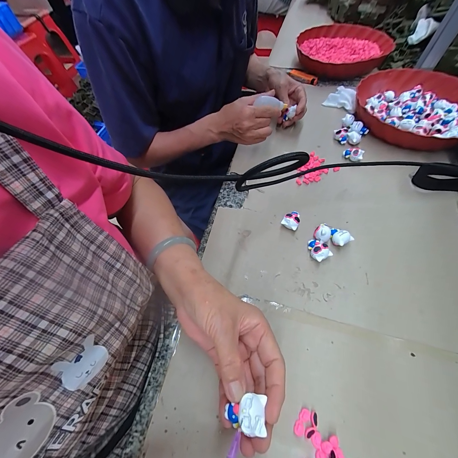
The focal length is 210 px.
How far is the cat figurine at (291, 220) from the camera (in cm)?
33.8
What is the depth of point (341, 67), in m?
0.564
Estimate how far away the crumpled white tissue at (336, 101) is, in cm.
49.5
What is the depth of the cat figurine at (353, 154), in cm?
40.4
